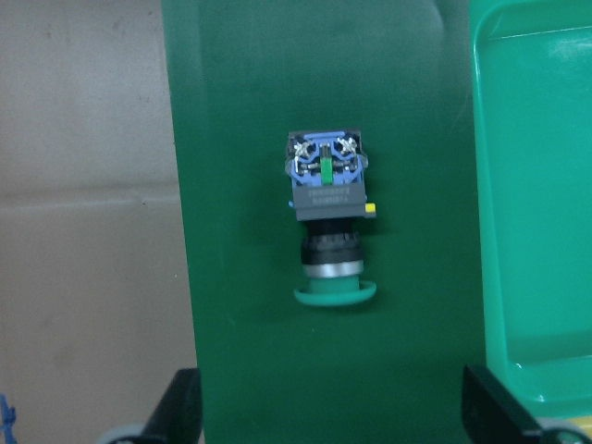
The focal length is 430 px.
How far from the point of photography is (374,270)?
0.215 m

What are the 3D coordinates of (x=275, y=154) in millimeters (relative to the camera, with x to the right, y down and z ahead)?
(-13, -32, 211)

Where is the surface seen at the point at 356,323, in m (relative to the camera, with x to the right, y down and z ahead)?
(0.028, 0.053, 0.217)

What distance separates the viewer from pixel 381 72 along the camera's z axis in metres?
0.207

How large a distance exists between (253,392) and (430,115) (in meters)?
0.165

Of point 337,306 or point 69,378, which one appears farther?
point 69,378

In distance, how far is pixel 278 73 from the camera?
0.208 meters

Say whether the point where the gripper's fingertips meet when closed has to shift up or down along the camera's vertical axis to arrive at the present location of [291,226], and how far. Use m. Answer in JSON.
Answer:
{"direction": "up", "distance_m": 0.057}

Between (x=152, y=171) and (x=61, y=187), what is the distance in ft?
0.205

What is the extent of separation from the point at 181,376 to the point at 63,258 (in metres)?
0.198

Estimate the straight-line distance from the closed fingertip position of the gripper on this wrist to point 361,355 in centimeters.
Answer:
6.3

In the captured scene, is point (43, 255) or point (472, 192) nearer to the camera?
point (472, 192)

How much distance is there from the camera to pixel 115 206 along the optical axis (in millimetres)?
287

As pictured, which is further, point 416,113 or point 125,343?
point 125,343

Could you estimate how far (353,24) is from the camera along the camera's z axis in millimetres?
205

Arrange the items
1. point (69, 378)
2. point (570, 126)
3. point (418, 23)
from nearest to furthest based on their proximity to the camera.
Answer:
1. point (418, 23)
2. point (570, 126)
3. point (69, 378)

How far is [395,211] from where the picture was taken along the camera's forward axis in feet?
0.697

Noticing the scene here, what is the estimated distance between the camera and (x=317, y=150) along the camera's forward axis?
0.645 ft

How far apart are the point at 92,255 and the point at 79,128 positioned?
8.6 centimetres

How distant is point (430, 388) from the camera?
0.220m

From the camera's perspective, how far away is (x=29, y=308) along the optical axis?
11.53 inches

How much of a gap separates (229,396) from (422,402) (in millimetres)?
99

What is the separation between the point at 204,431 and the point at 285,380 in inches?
1.97

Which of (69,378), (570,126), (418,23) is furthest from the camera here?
(69,378)

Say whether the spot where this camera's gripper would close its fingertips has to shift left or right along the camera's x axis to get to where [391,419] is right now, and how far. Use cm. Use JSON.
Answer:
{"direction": "right", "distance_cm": 3.6}

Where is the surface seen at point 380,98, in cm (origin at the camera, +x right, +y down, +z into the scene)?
(3.8, -5.9, 20.8)

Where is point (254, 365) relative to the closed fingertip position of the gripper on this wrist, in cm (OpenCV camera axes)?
(-3.5, 1.5, 5.9)
